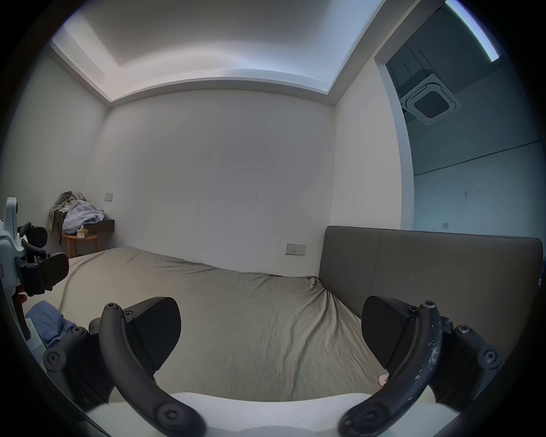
(1) Say the depth of point (193, 277).
Solution: It's about 1.03 meters away.
(2) how far apart point (215, 288) and point (140, 266)
Solution: Somewhere around 0.64 meters.
(3) Can you tell how far point (247, 155) is from the camera?
Solution: Around 1.39 meters.
(4) Compare point (215, 288) with point (165, 113): which one is closer to the camera?
Solution: Going with point (215, 288).
(5) How much distance separates the camera from point (291, 101)?
Solution: Close to 1.44 meters.
(6) Which object lies further away from the lens, point (304, 152) or point (140, 266)?
Solution: Point (304, 152) is further.
(7) Point (291, 101) from point (165, 113), distance?
Solution: That's roughly 1.43 meters.
